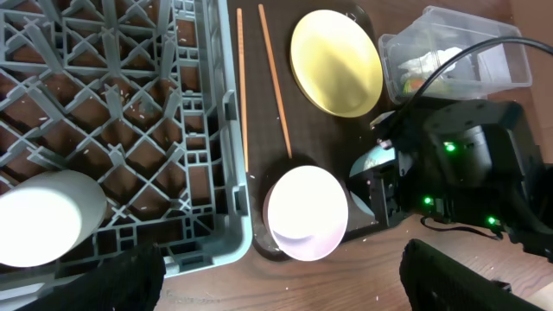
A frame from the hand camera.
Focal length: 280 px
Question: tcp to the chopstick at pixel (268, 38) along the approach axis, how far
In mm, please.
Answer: 387 millimeters

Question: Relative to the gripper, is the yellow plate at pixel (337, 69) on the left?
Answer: no

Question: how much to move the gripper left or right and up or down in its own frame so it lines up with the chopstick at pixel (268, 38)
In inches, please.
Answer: left by 0.6 inches / up by 1.8 inches

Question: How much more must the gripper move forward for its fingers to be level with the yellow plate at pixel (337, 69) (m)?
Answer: 0.420 meters

